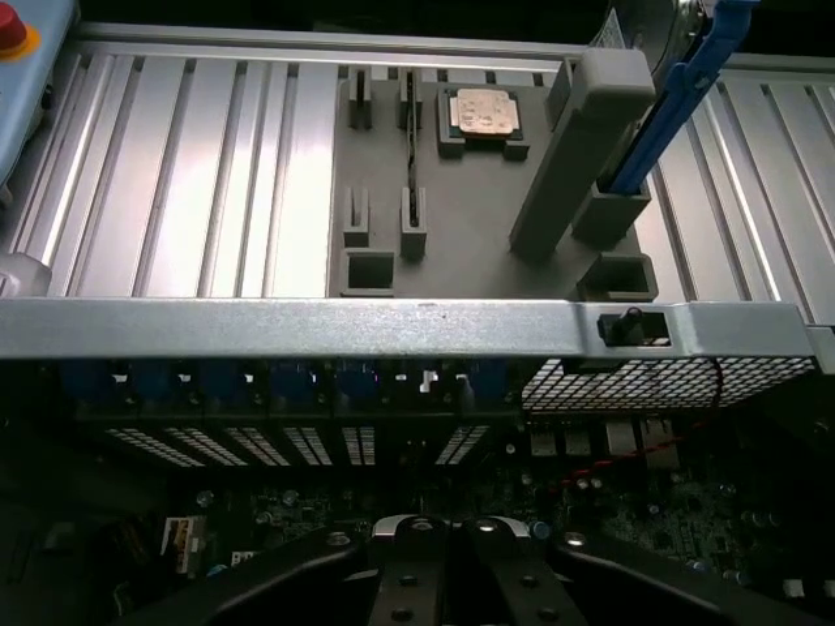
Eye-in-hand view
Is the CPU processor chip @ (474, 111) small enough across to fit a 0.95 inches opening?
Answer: Nope
